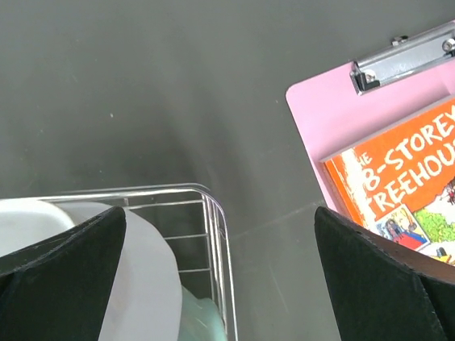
If this photo were cropped to just its left half, would most of the pink clipboard at column 334, row 117 survive the crop?
Answer: no
Turning the photo upside down by flipping it top to bottom, on which side would the pink clipboard at column 334, row 117 appear, right or left?
Answer: right
